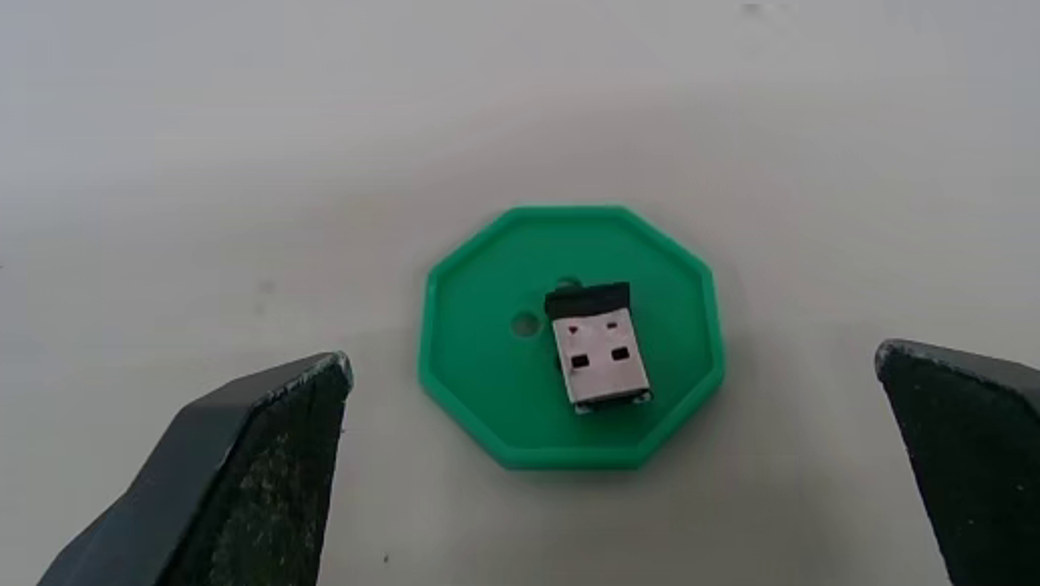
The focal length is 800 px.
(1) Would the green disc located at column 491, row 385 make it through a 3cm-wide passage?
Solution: No
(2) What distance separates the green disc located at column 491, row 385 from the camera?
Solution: Looks like 12.1cm.
